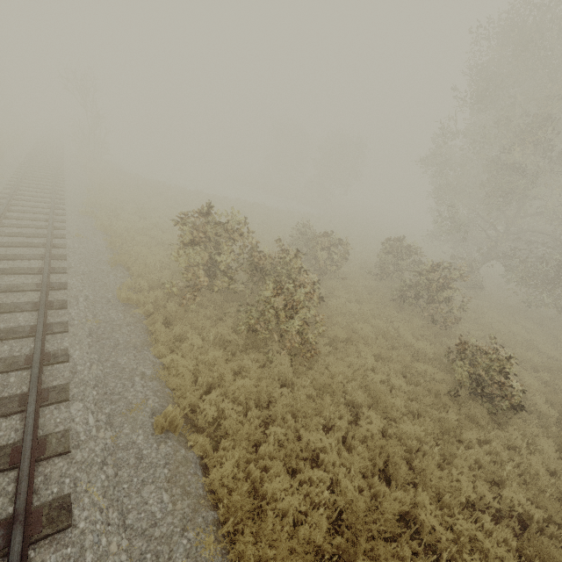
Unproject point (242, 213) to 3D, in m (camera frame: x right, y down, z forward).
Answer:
(-3.20, -5.63, 23.55)

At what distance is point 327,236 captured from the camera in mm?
14062

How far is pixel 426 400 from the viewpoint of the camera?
7676mm

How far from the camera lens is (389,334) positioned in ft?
33.7

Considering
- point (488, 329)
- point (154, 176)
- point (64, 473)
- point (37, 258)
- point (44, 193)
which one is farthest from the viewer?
point (154, 176)

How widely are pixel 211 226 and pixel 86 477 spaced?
6926 mm

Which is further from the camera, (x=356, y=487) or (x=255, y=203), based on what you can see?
(x=255, y=203)

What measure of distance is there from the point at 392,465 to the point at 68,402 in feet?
20.5

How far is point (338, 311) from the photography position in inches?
446

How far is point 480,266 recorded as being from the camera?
2086 centimetres

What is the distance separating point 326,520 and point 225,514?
1665mm

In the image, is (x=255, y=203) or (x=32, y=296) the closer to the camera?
(x=32, y=296)

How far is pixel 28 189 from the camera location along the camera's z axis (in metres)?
15.1

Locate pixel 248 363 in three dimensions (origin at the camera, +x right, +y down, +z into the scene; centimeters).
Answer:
(-82, 212, 719)

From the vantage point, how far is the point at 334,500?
4.96m

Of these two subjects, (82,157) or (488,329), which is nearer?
(488,329)

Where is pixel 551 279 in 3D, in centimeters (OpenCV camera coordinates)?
(1554, -8, 1617)

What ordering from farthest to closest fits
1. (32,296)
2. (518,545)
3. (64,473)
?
1. (32,296)
2. (518,545)
3. (64,473)

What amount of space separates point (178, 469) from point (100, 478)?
1.09 metres

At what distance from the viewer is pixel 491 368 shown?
8008 millimetres

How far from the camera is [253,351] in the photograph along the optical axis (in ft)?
26.0
